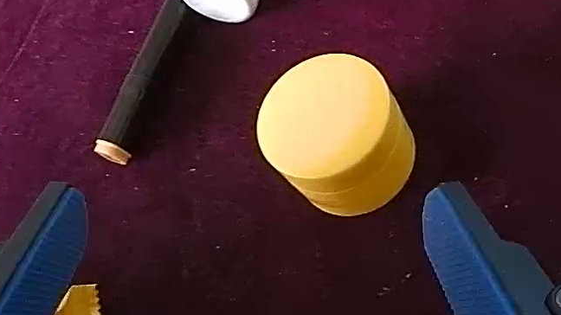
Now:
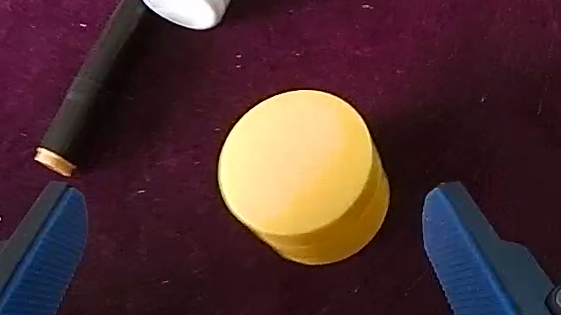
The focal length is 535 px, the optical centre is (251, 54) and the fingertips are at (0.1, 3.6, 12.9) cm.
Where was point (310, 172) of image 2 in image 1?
[337, 122]
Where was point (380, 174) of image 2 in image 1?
[403, 125]
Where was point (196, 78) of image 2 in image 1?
[236, 65]
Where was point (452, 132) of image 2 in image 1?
[468, 88]
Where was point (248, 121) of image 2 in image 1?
[280, 84]
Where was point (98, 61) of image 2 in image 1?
[146, 59]
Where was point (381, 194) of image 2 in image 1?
[404, 142]
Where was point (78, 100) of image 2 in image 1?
[130, 94]
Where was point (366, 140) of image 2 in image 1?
[385, 91]
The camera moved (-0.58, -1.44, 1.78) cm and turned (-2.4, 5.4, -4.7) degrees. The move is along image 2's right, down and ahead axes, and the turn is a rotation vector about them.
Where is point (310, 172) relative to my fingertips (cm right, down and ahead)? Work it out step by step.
In image 1: (337, 122)
Lens distortion: small
Without the rotation = (337, 122) rotated by (2.4, -5.4, 4.7) degrees = (281, 103)
Shift in y = 103 - 172 = -69 px
Pixels from centre = 103 - 54 = 49 px
Depth = (focal length * move down - pixels from centre * move ahead) / shift = (535 * (-1.44) - 49 * 1.78) / (-69) = (-770.4 - 87.22) / (-69) = -857.62 / (-69) = 12.4 cm
Right of the camera = (x - centre x) * depth / focal length = (310 - 251) * 12.4 / 535 = 1.4 cm
Down from the camera = (y - centre y) * depth / focal length = (172 - 54) * 12.4 / 535 = 2.7 cm
From the fingertips = (right, down, depth) - fingertips = (1.4, 2.7, 12.4) - (0.1, 3.6, 12.9) = (1.3, -0.9, -0.5) cm
Between the fingers? yes
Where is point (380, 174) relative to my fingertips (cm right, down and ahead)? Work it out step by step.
In image 1: (403, 125)
Lens distortion: small
Without the rotation = (403, 125) rotated by (2.4, -5.4, 4.7) degrees = (344, 111)
Shift in y = 111 - 174 = -63 px
Pixels from centre = 111 - 54 = 57 px
Depth = (focal length * move down - pixels from centre * move ahead) / shift = (535 * (-1.44) - 57 * 1.78) / (-63) = (-770.4 - 101.46) / (-63) = -871.86 / (-63) = 13.8 cm
Right of the camera: about 3.5 cm
Down from the camera: about 3.2 cm
From the fingertips = (right, down, depth) - fingertips = (3.5, 3.2, 13.8) - (0.1, 3.6, 12.9) = (3.4, -0.4, 0.9) cm
Between the fingers? maybe
